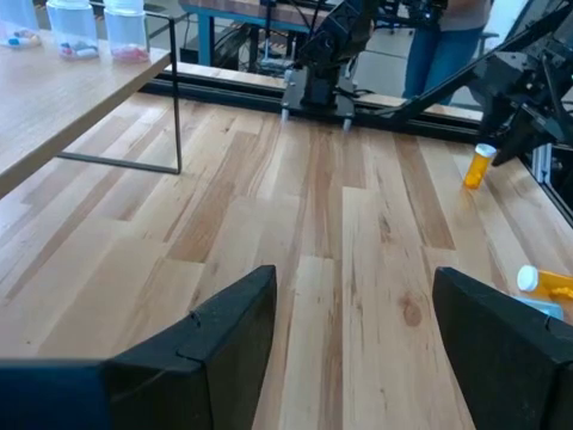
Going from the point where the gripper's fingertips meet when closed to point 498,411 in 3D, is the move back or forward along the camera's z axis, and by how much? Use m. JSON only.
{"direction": "back", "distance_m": 0.036}

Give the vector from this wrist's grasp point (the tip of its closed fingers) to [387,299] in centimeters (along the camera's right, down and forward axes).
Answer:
(7.3, 5.9, 24.7)

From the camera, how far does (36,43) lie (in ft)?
1.210

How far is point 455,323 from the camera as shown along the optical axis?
89mm

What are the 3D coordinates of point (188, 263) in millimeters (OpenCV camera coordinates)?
(-91, 45, 372)

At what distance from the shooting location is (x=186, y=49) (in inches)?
79.06

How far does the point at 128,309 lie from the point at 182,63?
60.7 centimetres

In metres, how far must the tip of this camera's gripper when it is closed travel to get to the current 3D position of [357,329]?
0.235

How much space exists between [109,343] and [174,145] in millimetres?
312

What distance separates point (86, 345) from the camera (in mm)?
297

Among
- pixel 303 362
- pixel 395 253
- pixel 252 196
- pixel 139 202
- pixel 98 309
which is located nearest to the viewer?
pixel 303 362

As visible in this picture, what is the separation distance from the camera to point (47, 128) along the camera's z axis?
253 mm

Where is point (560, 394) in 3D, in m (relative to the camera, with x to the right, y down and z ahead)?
(0.043, 0.028, 0.056)

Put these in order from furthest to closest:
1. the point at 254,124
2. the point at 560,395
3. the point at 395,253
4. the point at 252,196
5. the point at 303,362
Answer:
the point at 254,124
the point at 252,196
the point at 395,253
the point at 303,362
the point at 560,395

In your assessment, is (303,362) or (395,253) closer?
(303,362)

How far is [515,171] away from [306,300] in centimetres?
45.4

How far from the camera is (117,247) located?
0.381 m

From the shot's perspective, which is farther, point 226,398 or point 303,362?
point 303,362

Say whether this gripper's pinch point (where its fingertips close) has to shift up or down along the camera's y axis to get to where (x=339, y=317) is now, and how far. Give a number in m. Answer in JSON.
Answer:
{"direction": "down", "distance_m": 0.069}

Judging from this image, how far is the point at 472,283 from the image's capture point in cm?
8.8

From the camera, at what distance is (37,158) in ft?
0.776

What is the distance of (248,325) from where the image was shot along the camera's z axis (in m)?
0.077

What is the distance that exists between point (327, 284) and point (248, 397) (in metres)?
0.288

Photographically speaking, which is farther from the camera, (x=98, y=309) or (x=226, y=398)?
(x=98, y=309)

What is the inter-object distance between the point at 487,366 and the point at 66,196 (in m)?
0.456

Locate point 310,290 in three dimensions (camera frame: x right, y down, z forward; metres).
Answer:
(0.023, 0.070, 0.356)

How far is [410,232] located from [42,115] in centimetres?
35.8
